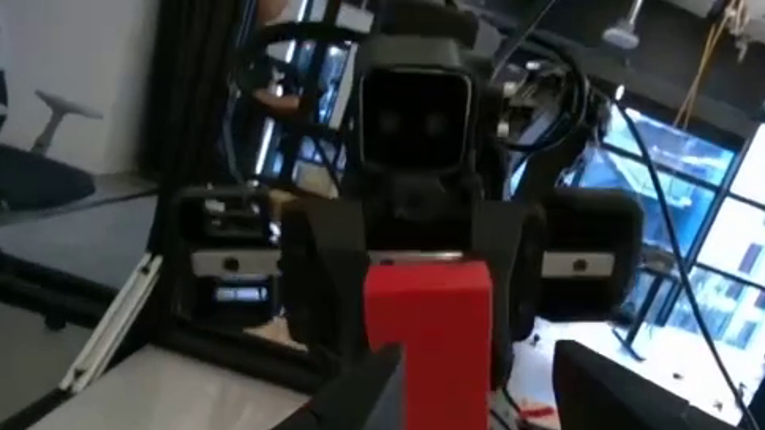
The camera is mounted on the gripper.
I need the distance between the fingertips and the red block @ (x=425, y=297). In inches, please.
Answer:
0.9 inches
